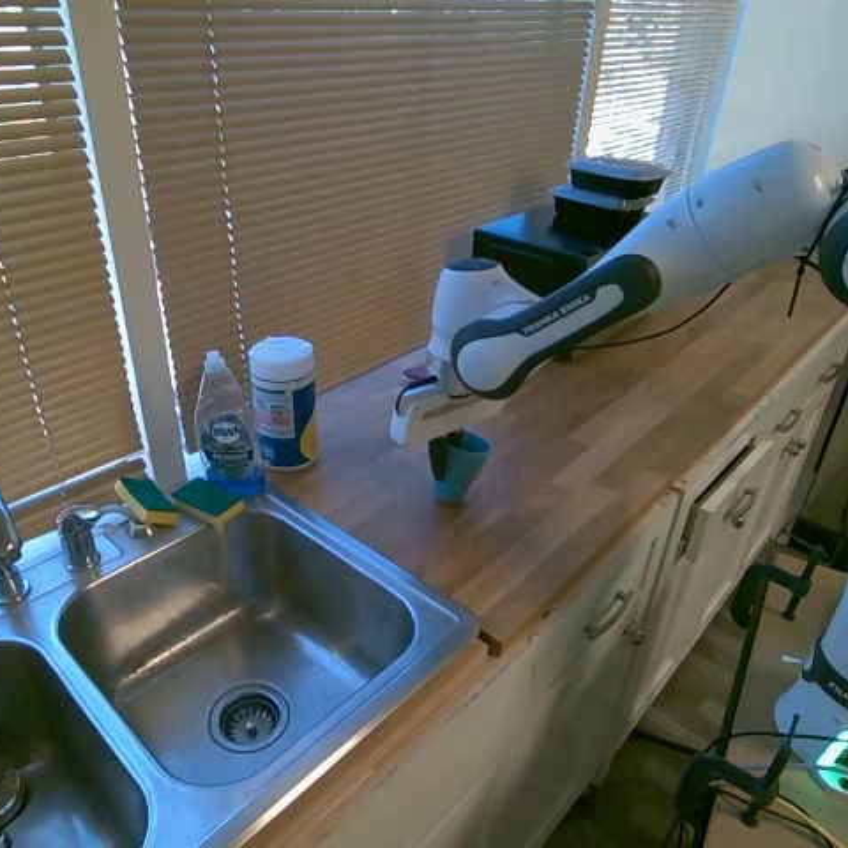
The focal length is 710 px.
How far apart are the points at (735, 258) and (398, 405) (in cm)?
43.4
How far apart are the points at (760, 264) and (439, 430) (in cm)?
45.3
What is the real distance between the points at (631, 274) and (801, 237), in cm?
14.9
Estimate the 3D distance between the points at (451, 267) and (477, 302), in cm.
5.8
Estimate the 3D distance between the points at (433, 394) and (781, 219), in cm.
45.3
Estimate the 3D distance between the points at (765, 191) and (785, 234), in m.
0.04
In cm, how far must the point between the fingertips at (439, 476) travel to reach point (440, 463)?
3.9
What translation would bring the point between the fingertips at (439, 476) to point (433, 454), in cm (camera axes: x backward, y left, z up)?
3.0, 1.2, 3.4
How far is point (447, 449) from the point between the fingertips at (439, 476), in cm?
5.9
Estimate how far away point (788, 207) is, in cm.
64.7
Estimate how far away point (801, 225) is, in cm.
65.3
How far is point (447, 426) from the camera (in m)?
1.02
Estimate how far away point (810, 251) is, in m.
0.68
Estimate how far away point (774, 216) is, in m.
0.65
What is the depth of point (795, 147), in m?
0.65
